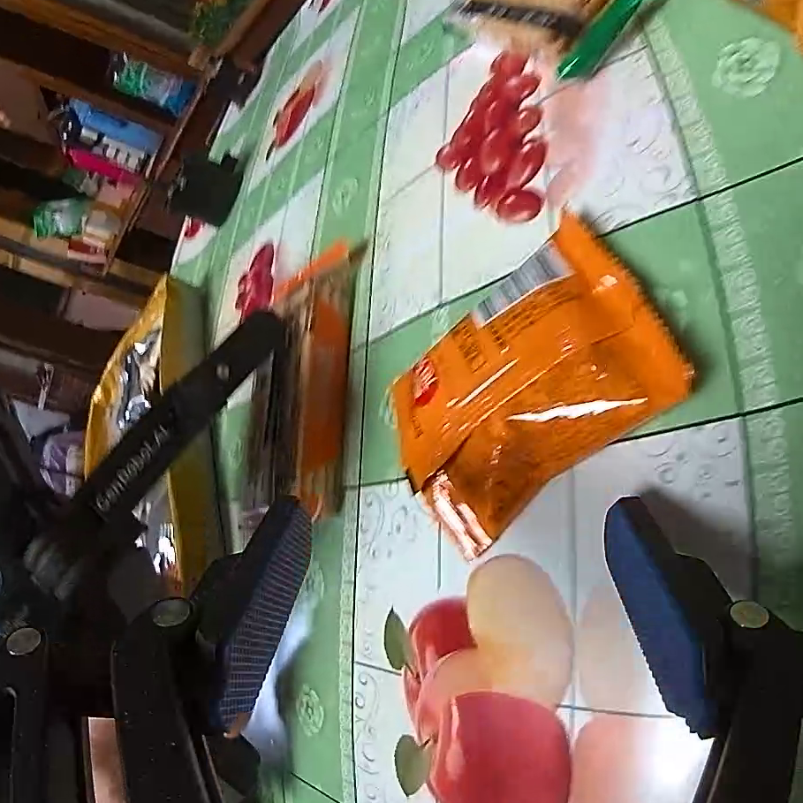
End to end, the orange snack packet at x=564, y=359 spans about 7.8 centimeters.
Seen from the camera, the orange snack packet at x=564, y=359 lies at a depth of 12.7 centimeters.
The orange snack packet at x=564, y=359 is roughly 5.0 centimeters across.
